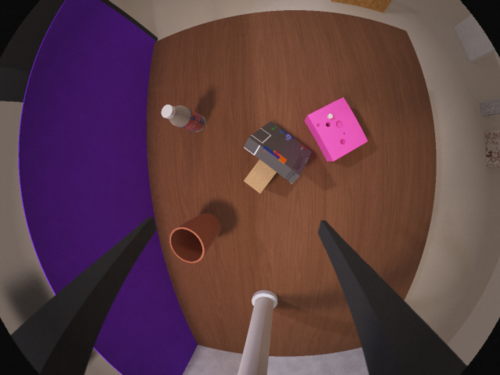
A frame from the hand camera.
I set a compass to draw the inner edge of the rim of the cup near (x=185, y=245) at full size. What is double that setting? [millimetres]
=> approx. 88 mm
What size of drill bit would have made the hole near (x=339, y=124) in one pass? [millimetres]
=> approx. 18 mm
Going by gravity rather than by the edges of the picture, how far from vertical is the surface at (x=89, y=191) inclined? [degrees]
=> approx. 0 degrees
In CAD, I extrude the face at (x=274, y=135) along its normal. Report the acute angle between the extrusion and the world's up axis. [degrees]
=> approx. 54 degrees
